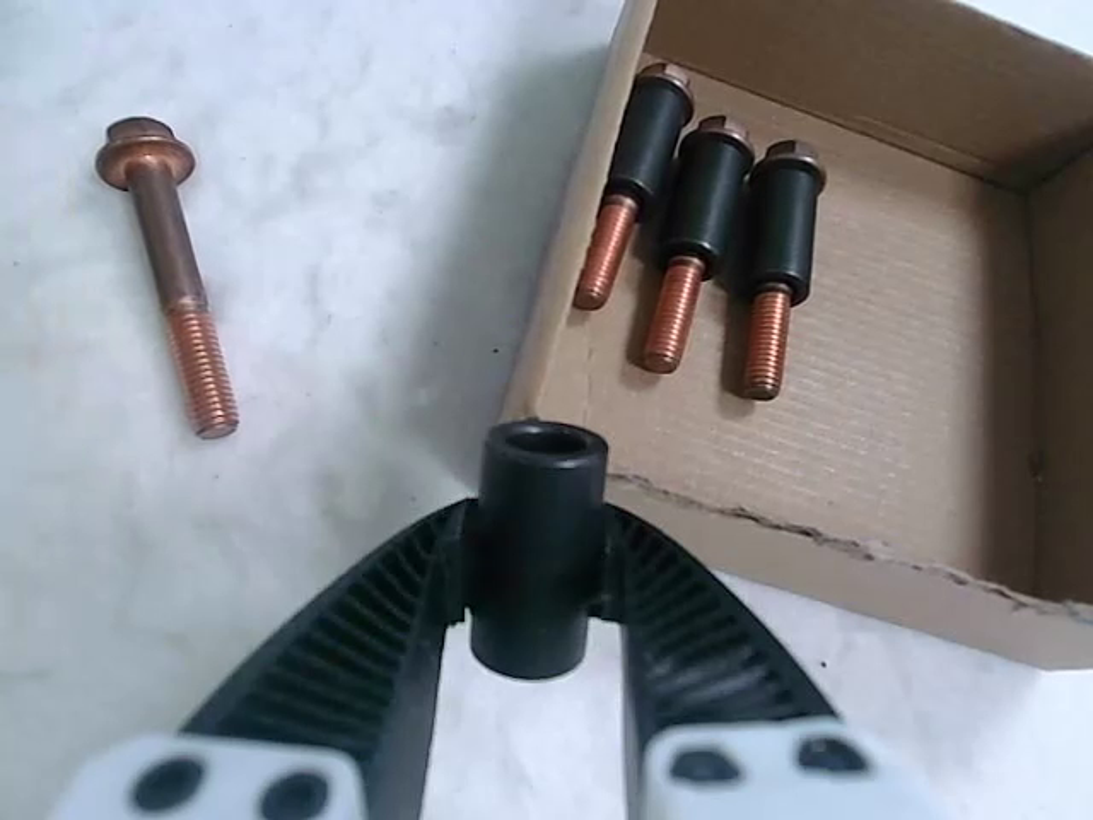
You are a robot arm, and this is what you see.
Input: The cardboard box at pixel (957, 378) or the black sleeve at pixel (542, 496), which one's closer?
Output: the black sleeve
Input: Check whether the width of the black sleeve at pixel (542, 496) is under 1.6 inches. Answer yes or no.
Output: yes
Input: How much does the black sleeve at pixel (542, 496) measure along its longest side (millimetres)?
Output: 42 millimetres
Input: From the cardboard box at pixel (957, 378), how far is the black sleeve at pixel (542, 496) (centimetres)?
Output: 15.3 centimetres
